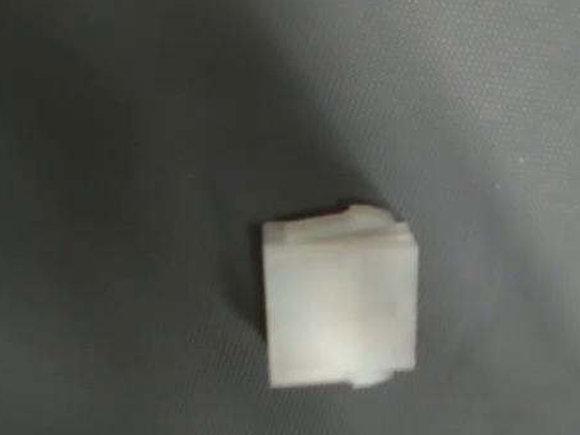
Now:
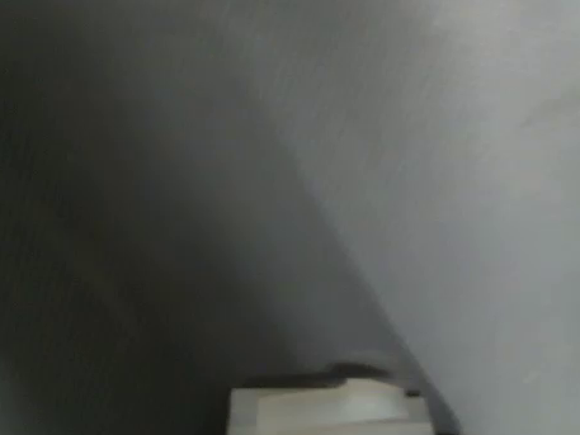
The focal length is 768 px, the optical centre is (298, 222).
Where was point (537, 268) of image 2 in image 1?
[500, 101]
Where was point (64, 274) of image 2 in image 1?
[140, 125]
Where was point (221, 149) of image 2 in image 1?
[254, 17]
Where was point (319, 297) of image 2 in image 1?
[334, 135]
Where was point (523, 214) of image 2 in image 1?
[486, 58]
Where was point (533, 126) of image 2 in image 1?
out of view
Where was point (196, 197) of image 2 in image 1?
[236, 57]
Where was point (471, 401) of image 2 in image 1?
[457, 216]
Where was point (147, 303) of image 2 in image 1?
[203, 146]
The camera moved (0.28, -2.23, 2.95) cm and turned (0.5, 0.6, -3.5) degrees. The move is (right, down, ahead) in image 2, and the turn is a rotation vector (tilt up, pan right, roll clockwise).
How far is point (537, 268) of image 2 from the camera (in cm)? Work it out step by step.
Same point in image 1: (500, 101)
Lens distortion: small
Without the rotation = (500, 101) rotated by (-0.5, -0.6, 3.5) degrees = (498, 120)
Shift in y = 120 - 268 = -148 px
Pixels from centre = 120 - 222 = -102 px
Depth = (focal length · move down - pixels from centre · move ahead) / shift = (768 · (-2.23) - (-102) · 2.95) / (-148) = (-1712.64 - (-300.9)) / (-148) = -1411.74 / (-148) = 9.5 cm
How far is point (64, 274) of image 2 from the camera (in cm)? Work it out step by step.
Same point in image 1: (140, 125)
Lens distortion: small
Without the rotation = (140, 125) rotated by (-0.5, -0.6, 3.5) degrees = (138, 122)
Shift in y = 122 - 274 = -152 px
Pixels from centre = 122 - 222 = -100 px
Depth = (focal length · move down - pixels from centre · move ahead) / shift = (768 · (-2.23) - (-100) · 2.95) / (-152) = (-1712.64 - (-295)) / (-152) = -1417.64 / (-152) = 9.3 cm
